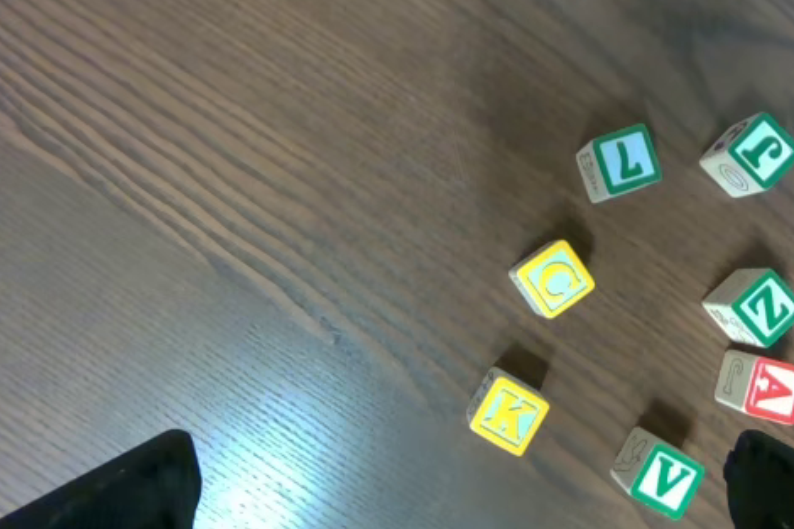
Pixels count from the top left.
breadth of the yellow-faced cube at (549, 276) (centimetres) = 3.3
